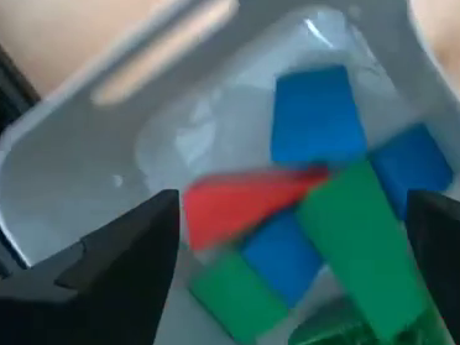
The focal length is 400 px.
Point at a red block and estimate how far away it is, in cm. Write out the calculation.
Position in the image: (230, 202)
Edges: (187, 219), (324, 168)
Span in the image = sqrt((324 - 187)^2 + (219 - 168)^2) = 146 px
Real span: about 6.4 cm
Depth = focal length * real span / span in the image = 400 * 6.4 / 146 = 17.5 cm
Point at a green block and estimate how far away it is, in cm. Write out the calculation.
Position in the image: (241, 302)
Edges: (209, 266), (268, 330)
Span in the image = sqrt((268 - 209)^2 + (330 - 266)^2) = 87 px
Real span: about 3.9 cm
Depth = focal length * real span / span in the image = 400 * 3.9 / 87 = 17.9 cm
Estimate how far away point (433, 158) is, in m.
0.164
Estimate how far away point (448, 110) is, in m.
0.131
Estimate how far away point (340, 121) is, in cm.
15.5
